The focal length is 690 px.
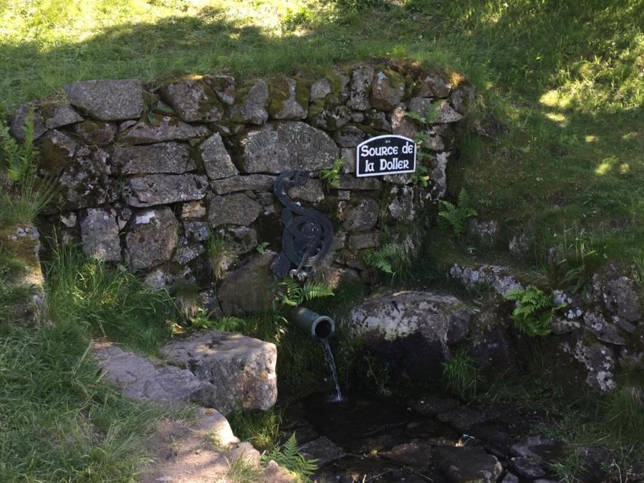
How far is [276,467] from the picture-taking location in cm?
364

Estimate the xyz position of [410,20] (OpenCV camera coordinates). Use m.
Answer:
(1.10, -2.73, 8.40)

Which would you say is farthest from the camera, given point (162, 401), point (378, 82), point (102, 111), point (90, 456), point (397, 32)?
point (397, 32)

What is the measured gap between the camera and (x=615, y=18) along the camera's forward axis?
8.22 meters

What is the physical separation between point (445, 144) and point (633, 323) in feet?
8.41

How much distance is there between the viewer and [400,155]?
6398mm

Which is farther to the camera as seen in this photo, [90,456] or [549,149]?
[549,149]

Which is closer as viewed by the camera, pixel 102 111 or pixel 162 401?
pixel 162 401

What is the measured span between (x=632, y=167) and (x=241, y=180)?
3693 millimetres

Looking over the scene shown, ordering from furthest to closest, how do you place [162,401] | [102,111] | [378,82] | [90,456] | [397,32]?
1. [397,32]
2. [378,82]
3. [102,111]
4. [162,401]
5. [90,456]

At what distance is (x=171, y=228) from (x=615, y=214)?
371cm

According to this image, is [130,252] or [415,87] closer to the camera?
[130,252]

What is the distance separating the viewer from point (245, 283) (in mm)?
5930

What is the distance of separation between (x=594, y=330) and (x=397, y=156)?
92.4 inches

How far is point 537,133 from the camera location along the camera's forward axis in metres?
6.85

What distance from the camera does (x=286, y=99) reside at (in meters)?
5.90

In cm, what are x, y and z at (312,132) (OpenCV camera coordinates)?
(-8, -96, 603)

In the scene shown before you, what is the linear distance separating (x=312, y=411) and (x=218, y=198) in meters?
1.94

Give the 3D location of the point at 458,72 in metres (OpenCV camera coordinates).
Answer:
(1.37, -1.69, 6.80)

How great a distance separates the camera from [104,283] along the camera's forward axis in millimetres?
5115

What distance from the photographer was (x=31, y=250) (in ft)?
14.8

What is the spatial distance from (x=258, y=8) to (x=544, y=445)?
5700 millimetres

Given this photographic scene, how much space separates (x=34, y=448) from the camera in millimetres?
3132
